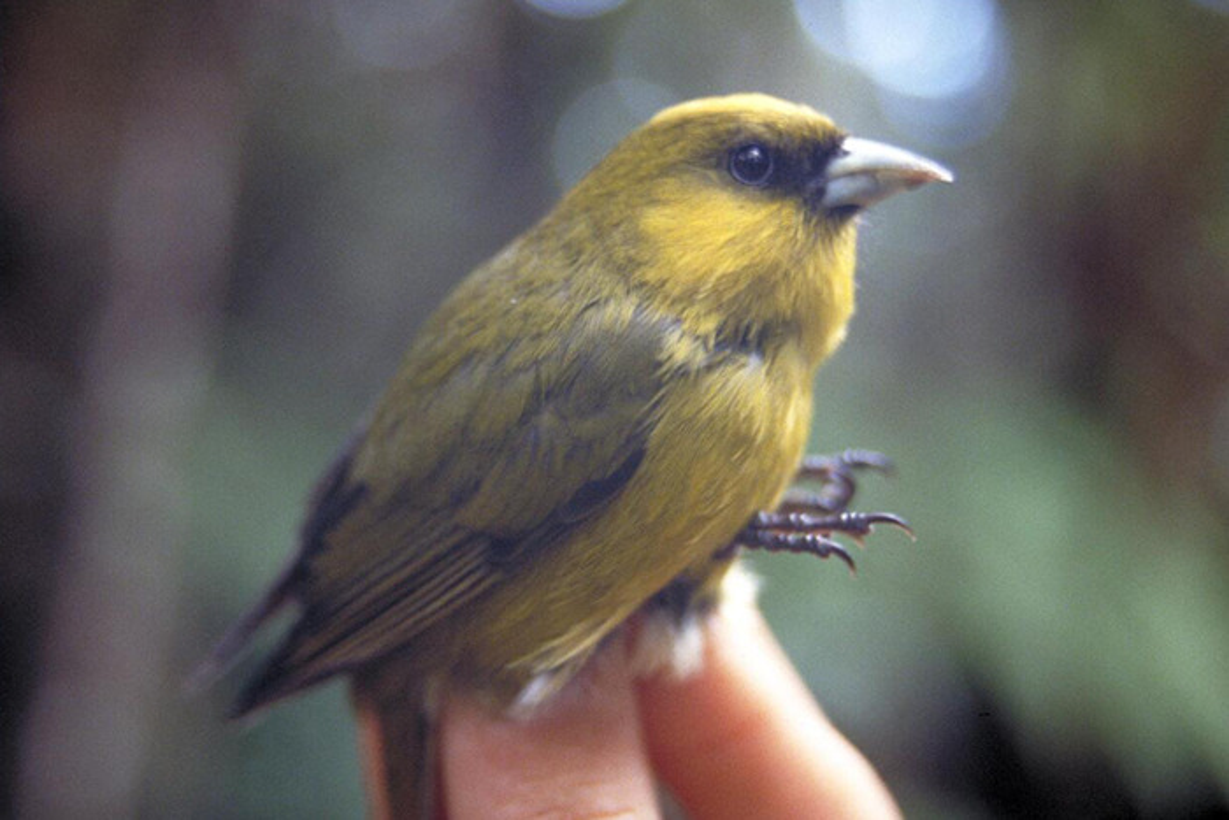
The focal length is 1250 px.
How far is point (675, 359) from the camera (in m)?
0.12
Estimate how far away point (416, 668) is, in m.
0.14
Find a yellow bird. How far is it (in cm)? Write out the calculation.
Pixel: (599, 417)
Endpoints: (241, 712), (862, 143)
Apparent size = √((862 - 241)² + (712 - 143)²) = 842 px
Real size ≈ 8.6 cm
Depth = focal length × real size / apparent size = 1250 × 8.6 / 842 = 12.8 cm
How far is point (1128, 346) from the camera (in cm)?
17.2
